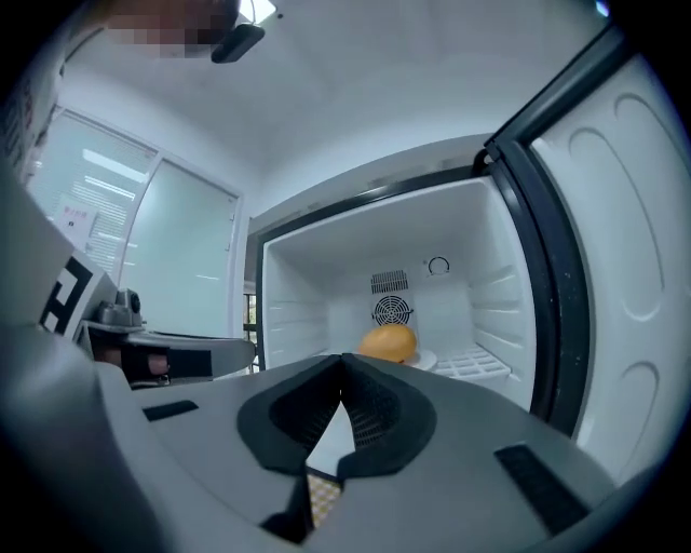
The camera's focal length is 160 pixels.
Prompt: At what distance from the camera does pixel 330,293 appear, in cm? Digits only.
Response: 45.8

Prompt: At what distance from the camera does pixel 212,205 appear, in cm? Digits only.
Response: 132.4

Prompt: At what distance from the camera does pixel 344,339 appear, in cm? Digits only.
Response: 41.8

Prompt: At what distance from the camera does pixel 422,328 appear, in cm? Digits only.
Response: 33.9

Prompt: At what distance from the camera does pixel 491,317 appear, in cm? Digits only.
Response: 19.2

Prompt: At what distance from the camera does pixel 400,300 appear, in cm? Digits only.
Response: 37.4

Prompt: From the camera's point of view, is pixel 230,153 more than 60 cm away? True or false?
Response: True.

